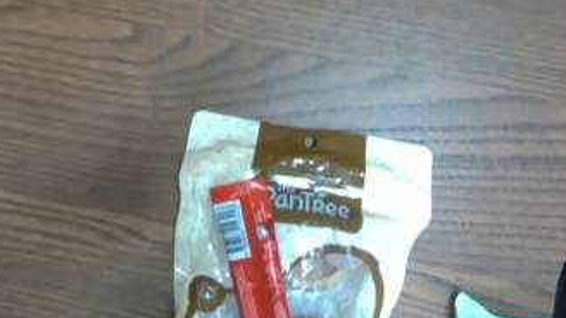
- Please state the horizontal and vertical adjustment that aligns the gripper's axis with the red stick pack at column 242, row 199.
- 0.007m left, 0.133m down
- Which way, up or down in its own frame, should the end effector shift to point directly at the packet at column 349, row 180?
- down
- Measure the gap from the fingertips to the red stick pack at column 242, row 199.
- 0.233m
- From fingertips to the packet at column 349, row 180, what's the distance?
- 0.255m
